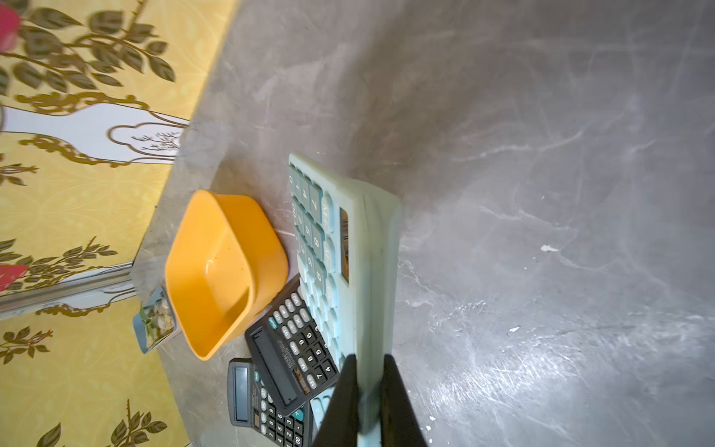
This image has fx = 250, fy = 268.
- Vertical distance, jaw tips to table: 0.158 meters
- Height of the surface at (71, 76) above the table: 0.141 meters
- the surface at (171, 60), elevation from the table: 0.044 meters
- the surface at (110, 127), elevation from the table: 0.096 meters
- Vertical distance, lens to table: 0.231 meters
